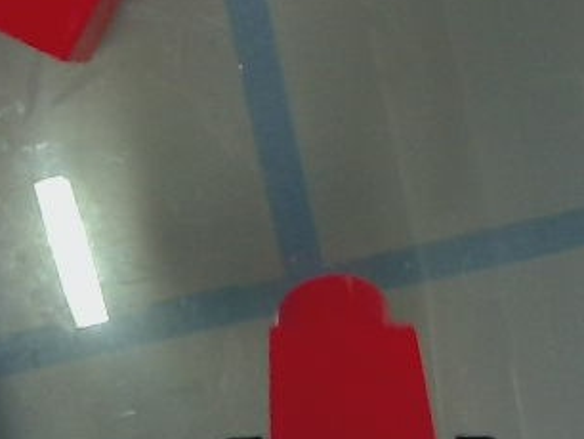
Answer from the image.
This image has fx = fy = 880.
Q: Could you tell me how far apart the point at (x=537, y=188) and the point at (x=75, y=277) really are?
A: They're about 11.6 cm apart.
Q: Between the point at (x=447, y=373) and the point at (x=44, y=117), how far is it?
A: I'd say 11.8 cm.
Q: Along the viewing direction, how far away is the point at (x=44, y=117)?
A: Maybe 20.7 cm.
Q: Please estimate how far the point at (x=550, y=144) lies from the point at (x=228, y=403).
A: 10.3 cm or so.
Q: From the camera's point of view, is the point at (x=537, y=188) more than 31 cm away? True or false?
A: false
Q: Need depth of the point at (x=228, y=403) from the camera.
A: About 22.3 cm.
